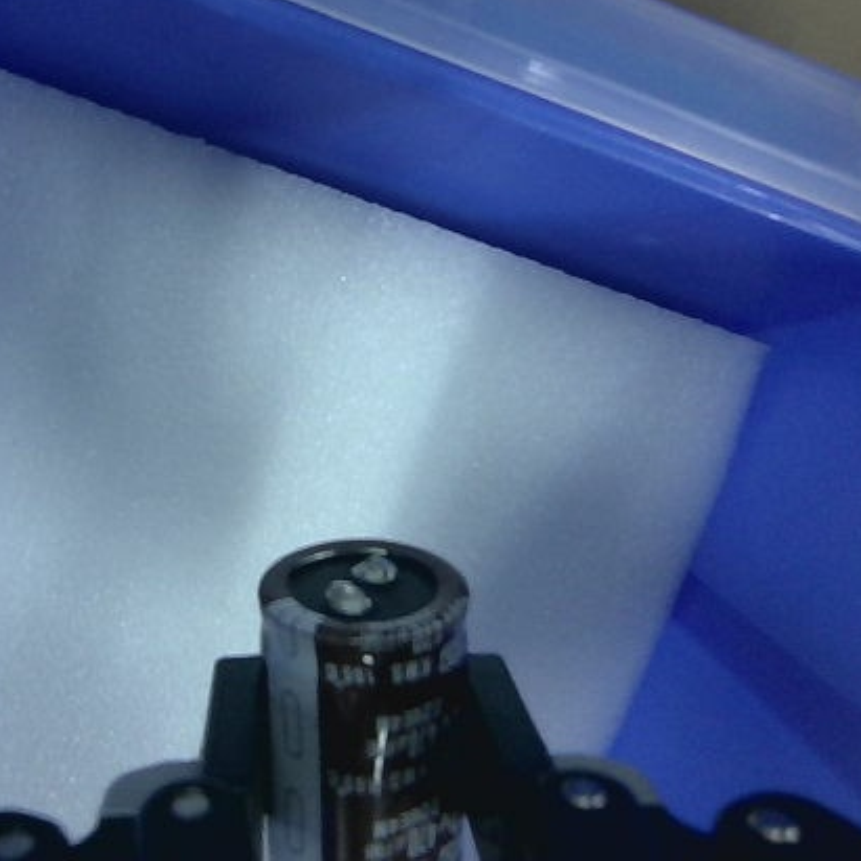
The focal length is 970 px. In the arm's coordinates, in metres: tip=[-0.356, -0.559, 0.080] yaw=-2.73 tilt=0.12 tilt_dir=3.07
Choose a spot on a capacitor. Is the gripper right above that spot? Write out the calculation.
Capacitor: at (361, 614)
Going straight down, the gripper lands at: (309, 576)
Gap right in the image ≈ -0.004 m
Gap up in the image ≈ 0.030 m, ignoring height (the point only appears below the landing spot because of the viewpoint)
Image right, in the arm's axes = (cos(yaw), sin(yaw)) = (cos(-2.73), sin(-2.73)) = (-0.916, -0.400)
Image up, in the arm's axes = (-sin(yaw), cos(yaw)) = (0.400, -0.916)
Move = gap right · image right + gap up · image up = -0.004 · (-0.916, -0.400) + 0.030 · (0.400, -0.916) = (0.016, -0.026) m
New position = tip + move = (-0.356, -0.559) + (0.016, -0.026) = (-0.340, -0.585) m
Distance to move = √(0.016² + (-0.026)²) = 0.031 m
Lined up (within 0.02 m)? 0.031 ≥ 0.02, so no
